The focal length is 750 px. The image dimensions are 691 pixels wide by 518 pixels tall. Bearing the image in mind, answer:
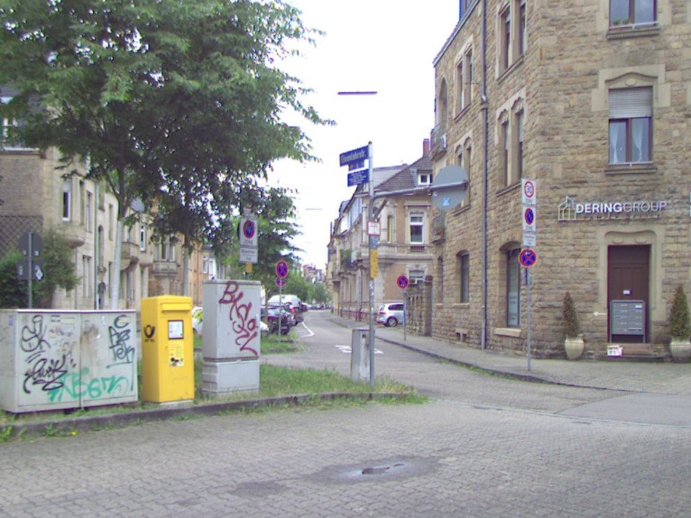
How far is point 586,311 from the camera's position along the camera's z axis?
69.1 ft

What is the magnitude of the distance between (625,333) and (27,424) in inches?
707

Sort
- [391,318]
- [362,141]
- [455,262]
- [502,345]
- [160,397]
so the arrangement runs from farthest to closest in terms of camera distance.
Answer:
[391,318]
[455,262]
[502,345]
[362,141]
[160,397]

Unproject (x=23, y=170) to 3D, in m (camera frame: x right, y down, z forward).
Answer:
(-15.48, -4.09, 35.00)

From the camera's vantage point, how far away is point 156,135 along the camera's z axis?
34.8ft

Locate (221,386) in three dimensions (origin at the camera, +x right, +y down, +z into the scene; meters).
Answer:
(-1.58, 1.56, 9.35)

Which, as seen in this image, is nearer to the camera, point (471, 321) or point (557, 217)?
point (557, 217)

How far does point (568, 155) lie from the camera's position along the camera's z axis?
2137 cm

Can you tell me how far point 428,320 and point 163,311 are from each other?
2876 centimetres

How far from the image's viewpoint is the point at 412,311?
3985 centimetres

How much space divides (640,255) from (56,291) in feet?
87.1

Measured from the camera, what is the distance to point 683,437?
8.28m

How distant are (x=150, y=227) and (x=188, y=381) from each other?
15.6ft

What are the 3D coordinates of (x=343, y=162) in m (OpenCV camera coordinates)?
(-0.06, -1.43, 11.70)

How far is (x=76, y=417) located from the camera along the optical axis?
7343 mm

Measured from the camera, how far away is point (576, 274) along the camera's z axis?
21155 mm

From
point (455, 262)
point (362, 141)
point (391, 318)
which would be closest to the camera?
point (362, 141)

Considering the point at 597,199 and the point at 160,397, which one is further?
the point at 597,199

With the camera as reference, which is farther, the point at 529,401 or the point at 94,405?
the point at 529,401

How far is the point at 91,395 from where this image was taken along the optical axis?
7.84 metres

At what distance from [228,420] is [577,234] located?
15335 millimetres

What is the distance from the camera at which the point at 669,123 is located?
20.9 metres

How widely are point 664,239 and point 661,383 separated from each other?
5.92m
